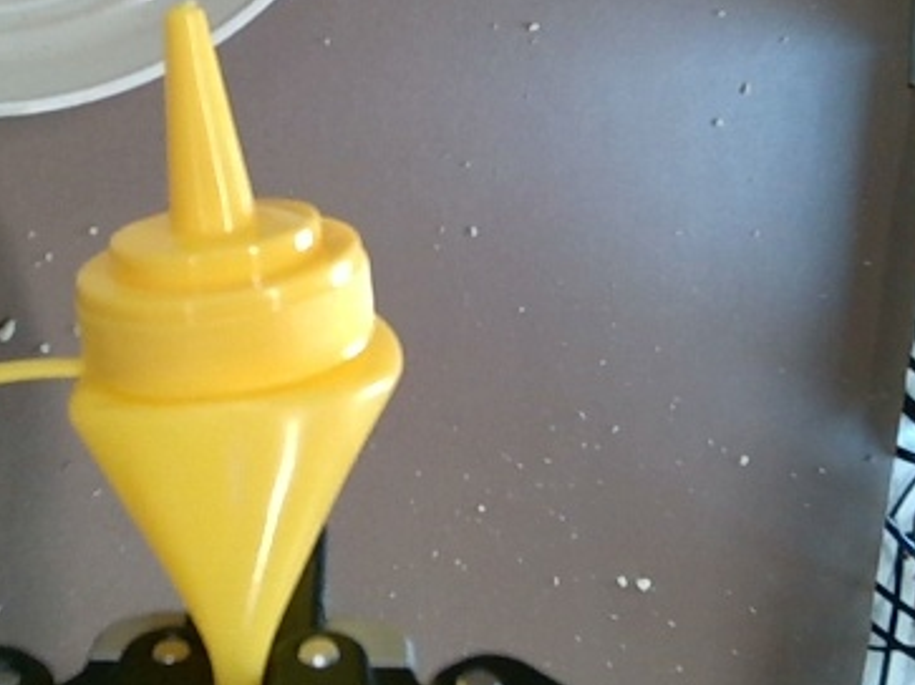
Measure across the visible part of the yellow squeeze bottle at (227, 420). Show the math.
Physical size ~ 3.5 cm
Endpoints: (82, 376), (354, 459)
Size in pixels = sqrt((354 - 82)**2 + (459 - 376)**2) = 284 px
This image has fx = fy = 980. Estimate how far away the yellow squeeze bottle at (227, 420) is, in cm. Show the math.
Depth = focal length * physical size / size in pixels = 980 * 3.5 / 284 = 12.1 cm
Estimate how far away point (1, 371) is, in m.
0.24
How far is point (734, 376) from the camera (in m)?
0.43
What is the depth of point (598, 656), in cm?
43.2
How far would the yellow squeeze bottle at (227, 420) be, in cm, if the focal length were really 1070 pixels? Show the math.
Depth = focal length * physical size / size in pixels = 1070 * 3.5 / 284 = 13.2 cm
